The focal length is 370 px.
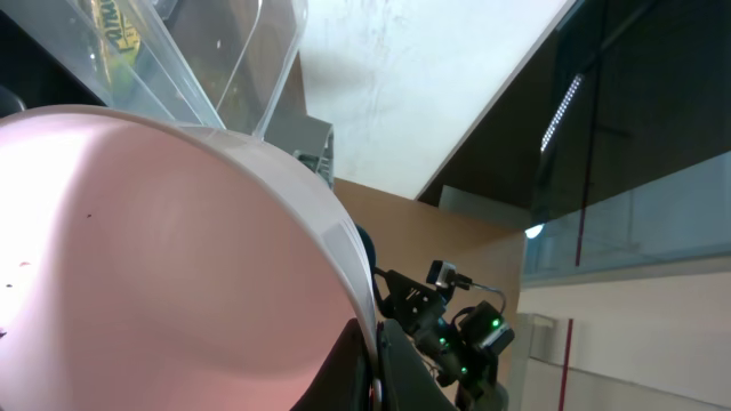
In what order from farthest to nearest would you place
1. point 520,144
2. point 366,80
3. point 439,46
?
point 520,144, point 366,80, point 439,46

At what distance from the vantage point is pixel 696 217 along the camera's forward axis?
152.7cm

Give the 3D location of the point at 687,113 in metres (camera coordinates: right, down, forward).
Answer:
(1.196, -0.348, 1.377)

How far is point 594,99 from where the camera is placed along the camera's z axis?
1.679 metres

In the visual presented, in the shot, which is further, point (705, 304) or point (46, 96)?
point (705, 304)

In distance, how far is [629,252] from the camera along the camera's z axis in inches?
73.49

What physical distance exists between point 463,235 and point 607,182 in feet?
3.130

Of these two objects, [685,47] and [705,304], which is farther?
[705,304]

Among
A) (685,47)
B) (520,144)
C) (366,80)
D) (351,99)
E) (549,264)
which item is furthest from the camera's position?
(549,264)

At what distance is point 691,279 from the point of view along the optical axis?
5.221ft

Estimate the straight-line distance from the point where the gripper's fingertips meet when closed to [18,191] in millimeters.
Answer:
103

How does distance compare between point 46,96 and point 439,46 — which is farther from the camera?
point 439,46

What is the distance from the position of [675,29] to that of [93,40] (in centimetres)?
183.2

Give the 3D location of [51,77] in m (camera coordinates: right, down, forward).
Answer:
(-0.151, -0.062, 0.175)

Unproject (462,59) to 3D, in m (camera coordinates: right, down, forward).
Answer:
(0.149, -0.233, 0.588)

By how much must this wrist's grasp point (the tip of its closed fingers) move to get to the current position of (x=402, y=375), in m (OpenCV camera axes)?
(0.007, -0.004, -0.031)

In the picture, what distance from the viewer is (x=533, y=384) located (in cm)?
284.7

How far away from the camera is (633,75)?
153.8 cm

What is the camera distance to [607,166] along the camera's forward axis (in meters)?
1.710

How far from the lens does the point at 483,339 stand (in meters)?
0.575

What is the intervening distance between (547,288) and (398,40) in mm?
2409

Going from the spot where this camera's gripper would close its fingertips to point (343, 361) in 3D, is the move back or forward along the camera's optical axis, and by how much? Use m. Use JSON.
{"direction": "back", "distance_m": 0.026}

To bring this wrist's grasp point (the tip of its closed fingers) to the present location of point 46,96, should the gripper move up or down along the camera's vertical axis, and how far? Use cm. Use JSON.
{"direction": "up", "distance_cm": 9.0}

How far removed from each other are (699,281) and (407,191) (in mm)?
1378

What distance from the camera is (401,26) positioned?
55.1cm

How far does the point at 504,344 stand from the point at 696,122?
136.6cm

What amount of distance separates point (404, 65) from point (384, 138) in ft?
0.949
